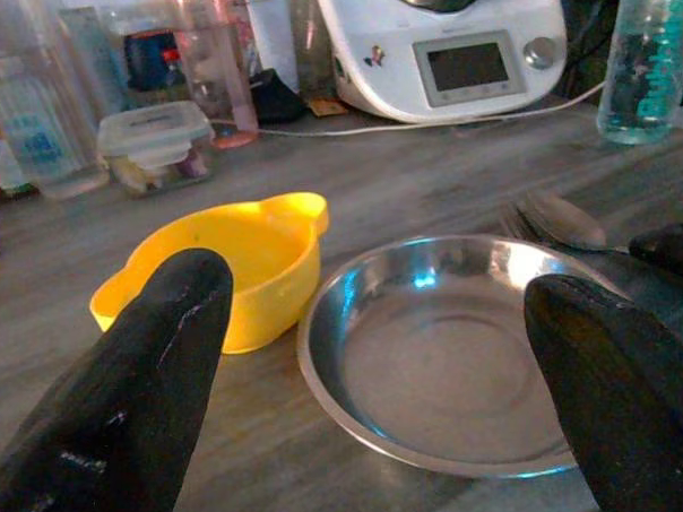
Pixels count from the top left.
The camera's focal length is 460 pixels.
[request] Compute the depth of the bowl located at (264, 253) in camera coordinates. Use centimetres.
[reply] ~29.2 cm
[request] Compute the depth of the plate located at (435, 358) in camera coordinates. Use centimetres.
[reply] ~23.8 cm
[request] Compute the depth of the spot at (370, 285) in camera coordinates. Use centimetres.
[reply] ~26.5 cm
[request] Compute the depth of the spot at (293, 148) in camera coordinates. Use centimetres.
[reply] ~54.2 cm
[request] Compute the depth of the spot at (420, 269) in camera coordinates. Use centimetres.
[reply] ~27.7 cm
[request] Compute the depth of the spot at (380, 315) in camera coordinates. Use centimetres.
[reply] ~25.8 cm
